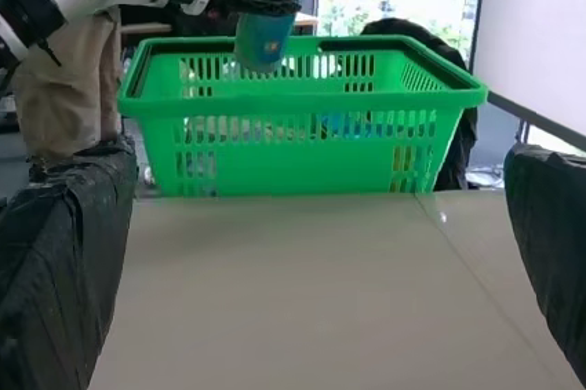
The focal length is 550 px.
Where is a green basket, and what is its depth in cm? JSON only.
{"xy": [224, 135], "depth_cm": 58.6}
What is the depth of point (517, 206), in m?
0.10
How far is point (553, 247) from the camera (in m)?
0.08
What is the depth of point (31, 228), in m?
0.07
